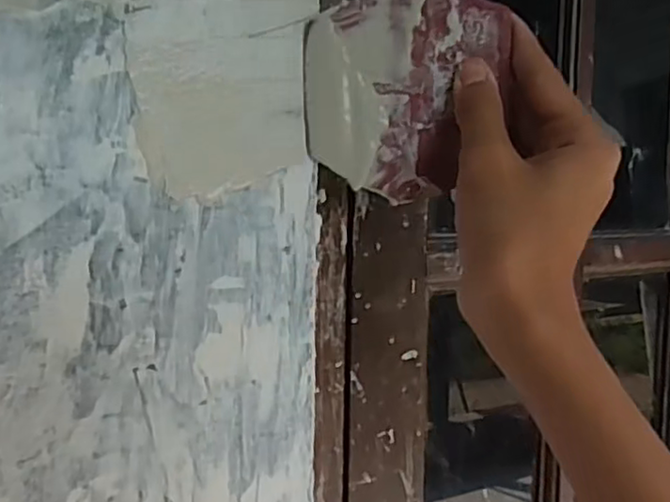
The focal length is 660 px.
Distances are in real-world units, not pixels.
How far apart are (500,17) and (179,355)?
0.212m

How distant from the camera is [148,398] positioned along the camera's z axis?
296 millimetres

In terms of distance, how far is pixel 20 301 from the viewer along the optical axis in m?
0.268

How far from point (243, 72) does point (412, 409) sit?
0.729 feet

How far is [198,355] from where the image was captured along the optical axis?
0.304 meters

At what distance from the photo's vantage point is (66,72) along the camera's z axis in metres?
0.266

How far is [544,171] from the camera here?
0.866 ft

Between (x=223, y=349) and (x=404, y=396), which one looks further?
(x=404, y=396)

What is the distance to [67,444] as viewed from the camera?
282 millimetres

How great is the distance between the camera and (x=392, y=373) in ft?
1.289

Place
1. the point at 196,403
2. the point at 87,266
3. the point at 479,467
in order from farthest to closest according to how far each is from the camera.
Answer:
1. the point at 479,467
2. the point at 196,403
3. the point at 87,266

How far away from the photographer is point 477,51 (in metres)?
0.303

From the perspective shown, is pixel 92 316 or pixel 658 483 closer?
pixel 658 483

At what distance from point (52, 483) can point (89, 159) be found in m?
0.134

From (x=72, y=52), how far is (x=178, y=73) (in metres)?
0.041

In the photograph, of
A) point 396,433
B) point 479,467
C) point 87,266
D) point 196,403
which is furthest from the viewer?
point 479,467

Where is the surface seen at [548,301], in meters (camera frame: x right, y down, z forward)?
(0.084, 0.020, 0.257)

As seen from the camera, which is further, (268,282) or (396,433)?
(396,433)

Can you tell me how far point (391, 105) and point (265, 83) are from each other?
0.194 feet

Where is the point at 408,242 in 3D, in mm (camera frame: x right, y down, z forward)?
(43, -5, 390)

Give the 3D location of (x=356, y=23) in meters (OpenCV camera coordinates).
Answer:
(0.010, -0.106, 0.306)

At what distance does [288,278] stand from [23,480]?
0.138 m

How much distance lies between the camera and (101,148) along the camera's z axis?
27.5cm
